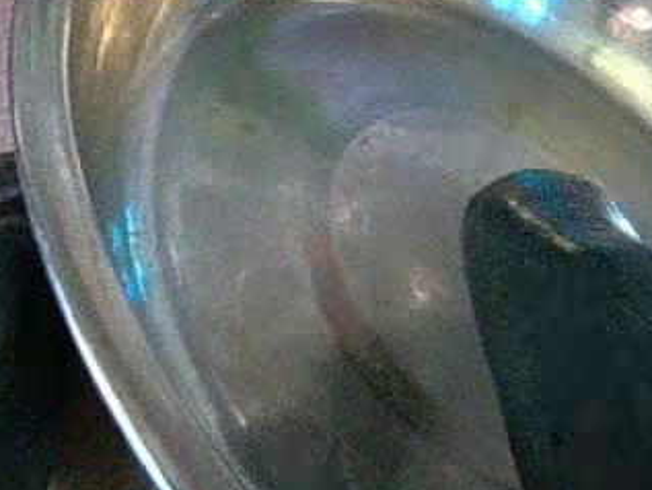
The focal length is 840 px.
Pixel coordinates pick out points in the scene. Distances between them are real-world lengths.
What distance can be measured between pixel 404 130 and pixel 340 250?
3.2 cm

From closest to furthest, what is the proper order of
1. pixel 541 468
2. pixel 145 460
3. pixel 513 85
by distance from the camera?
pixel 145 460 < pixel 541 468 < pixel 513 85

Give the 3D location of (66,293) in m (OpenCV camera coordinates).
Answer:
(-0.020, 0.004, 0.063)

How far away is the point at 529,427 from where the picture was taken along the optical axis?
0.283 ft

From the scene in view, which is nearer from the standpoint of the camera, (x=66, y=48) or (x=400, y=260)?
(x=66, y=48)

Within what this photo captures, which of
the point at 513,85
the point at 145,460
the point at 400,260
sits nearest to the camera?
the point at 145,460

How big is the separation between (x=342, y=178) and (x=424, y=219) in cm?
1.5

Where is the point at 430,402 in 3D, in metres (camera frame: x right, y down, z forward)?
(0.014, 0.021, 0.117)

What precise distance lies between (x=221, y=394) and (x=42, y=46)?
0.157 feet

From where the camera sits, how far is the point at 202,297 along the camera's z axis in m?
0.110

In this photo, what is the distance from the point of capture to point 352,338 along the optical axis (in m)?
0.118

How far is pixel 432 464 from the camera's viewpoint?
11.2 cm

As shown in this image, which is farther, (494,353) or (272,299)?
(272,299)

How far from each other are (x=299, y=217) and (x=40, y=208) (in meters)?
0.061

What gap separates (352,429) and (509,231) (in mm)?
35

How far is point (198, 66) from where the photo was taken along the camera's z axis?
0.129 m

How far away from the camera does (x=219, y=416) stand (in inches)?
4.00

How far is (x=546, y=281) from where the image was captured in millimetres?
85

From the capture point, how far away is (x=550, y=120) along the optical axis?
0.553 feet

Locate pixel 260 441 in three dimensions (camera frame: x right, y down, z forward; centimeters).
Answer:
(-0.8, 2.4, 10.4)

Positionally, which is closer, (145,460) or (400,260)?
(145,460)

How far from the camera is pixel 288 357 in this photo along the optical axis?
0.370ft
